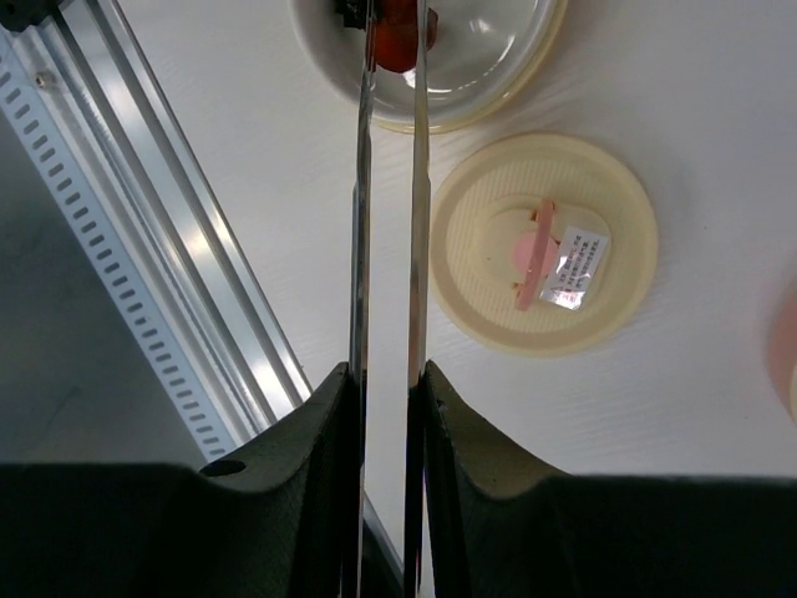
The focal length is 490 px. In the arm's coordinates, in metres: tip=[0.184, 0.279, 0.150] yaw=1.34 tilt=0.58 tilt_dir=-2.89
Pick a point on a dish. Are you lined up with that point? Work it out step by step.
Dish: pixel (493, 44)
Going straight down, the gripper lands at: (458, 261)
Offset right in the picture: about 0.012 m
Offset up in the picture: about 0.103 m
Picture right, in the arm's axes = (cos(yaw), sin(yaw)) = (cos(1.34), sin(1.34)) = (0.229, 0.973)
Picture up, in the arm's axes = (-sin(yaw), cos(yaw)) = (-0.973, 0.229)
Move = offset right * picture right + offset up * picture up = 0.012 * (0.229, 0.973) + 0.103 * (-0.973, 0.229) = (-0.097, 0.035) m
Goal = tip + move = (0.184, 0.279) + (-0.097, 0.035) = (0.087, 0.314) m
Length of the move = sqrt((-0.097)^2 + 0.035^2) = 0.103 m
Lined up (within 0.02 m)? 0.103 >= 0.02, so no
